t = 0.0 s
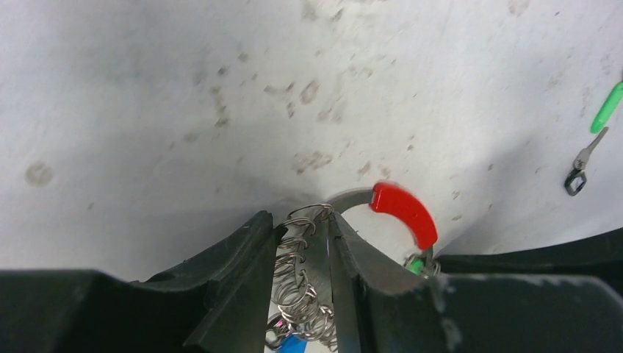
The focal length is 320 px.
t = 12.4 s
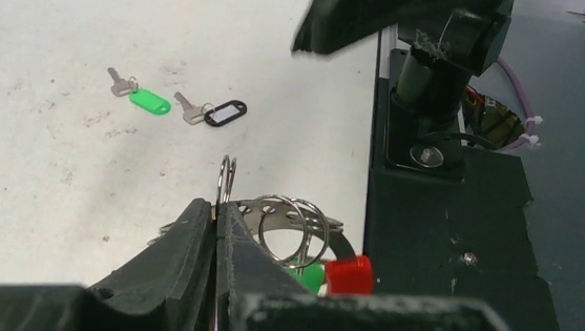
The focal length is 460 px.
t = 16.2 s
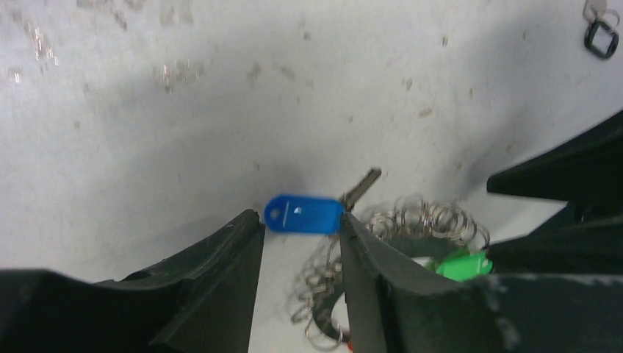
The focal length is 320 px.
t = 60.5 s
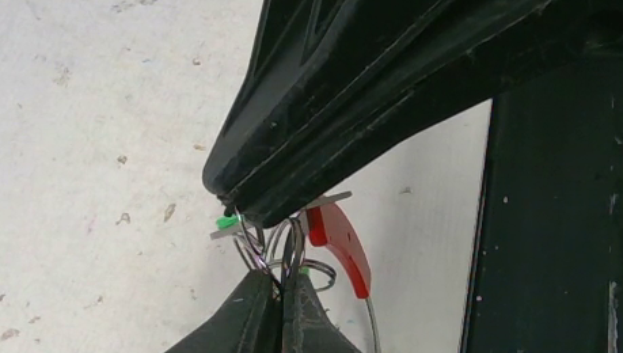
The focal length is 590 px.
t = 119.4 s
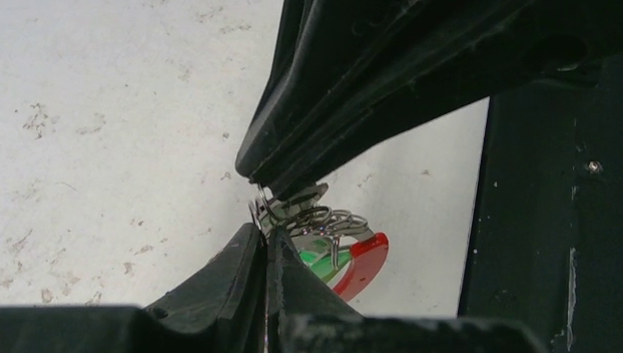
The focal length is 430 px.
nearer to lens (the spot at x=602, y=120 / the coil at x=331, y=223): The coil at x=331, y=223.
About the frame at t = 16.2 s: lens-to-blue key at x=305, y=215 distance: 7.0 in.
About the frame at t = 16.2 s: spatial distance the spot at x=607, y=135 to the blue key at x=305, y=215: 6.5 in.
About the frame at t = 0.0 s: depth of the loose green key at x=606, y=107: 11.5 in.
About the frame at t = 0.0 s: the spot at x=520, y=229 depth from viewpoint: 12.3 in.
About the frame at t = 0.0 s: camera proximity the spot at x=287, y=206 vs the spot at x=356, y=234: The spot at x=356, y=234.
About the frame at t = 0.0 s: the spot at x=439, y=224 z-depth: 9.1 in.
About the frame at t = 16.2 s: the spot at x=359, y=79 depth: 7.0 in.
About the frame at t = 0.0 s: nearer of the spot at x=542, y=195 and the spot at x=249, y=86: The spot at x=249, y=86.
